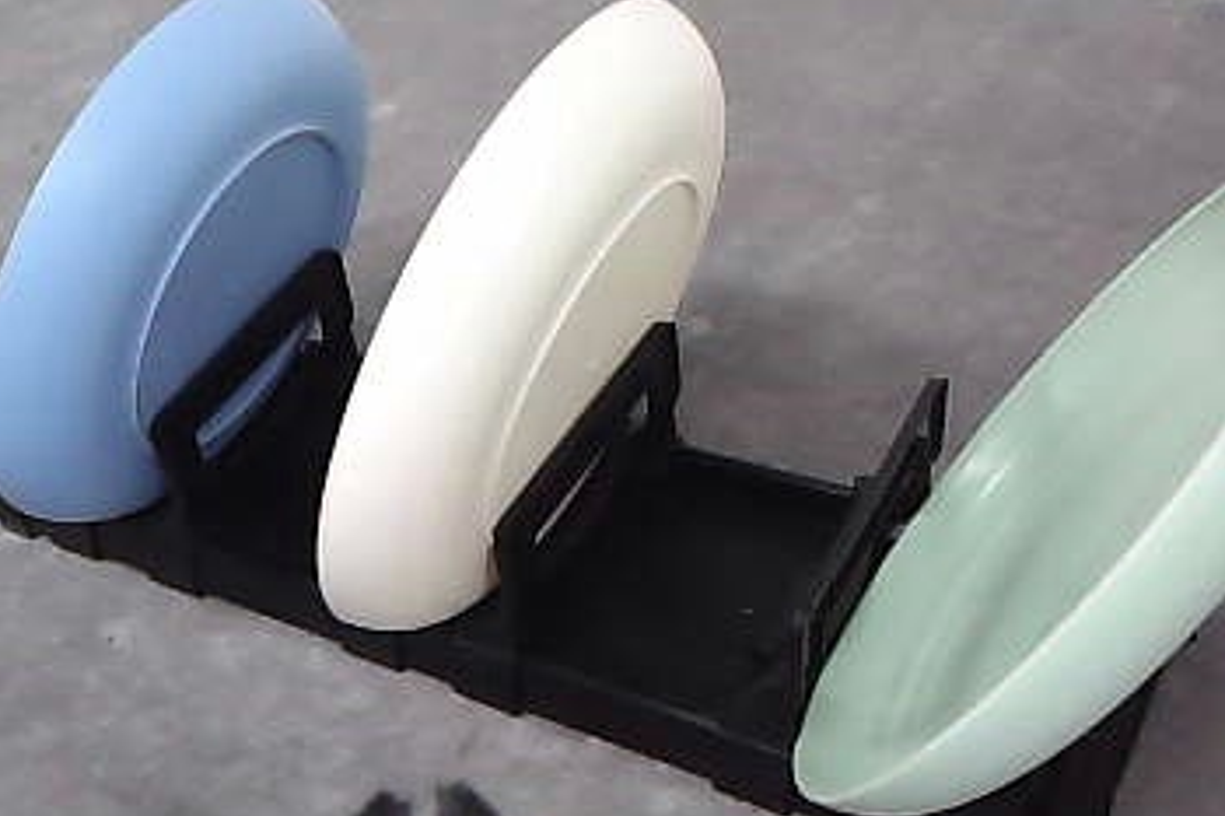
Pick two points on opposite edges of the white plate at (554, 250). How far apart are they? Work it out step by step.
True size ≈ 18.9 cm
Opposite edges: (331, 608), (699, 36)
Size in pixels = √((699 − 331)² + (608 − 36)²) = 680 px
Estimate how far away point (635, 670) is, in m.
0.493
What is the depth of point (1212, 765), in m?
0.435
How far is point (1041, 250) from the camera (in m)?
0.611
